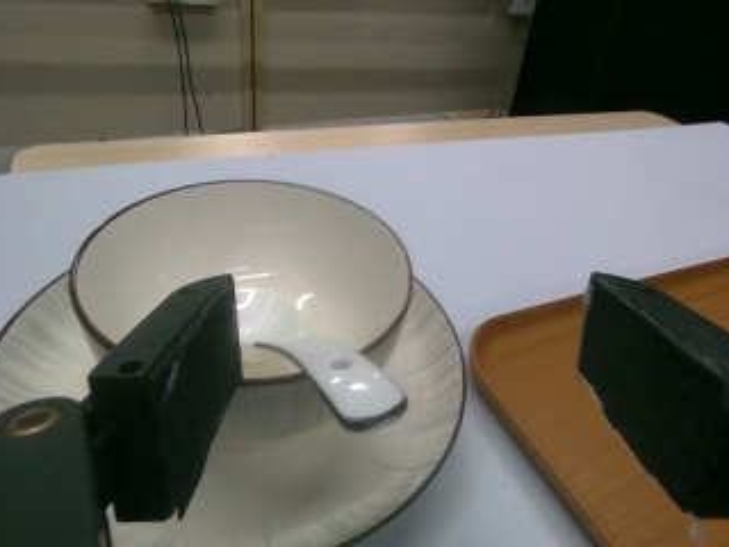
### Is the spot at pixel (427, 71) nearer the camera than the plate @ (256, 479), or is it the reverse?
plate @ (256, 479)

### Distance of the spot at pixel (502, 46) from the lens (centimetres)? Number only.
175.1

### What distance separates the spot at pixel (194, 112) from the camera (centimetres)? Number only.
137.7

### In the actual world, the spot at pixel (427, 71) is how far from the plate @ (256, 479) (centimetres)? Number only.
170.1

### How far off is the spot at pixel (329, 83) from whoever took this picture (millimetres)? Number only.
1535

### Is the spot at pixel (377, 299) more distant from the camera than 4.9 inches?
yep

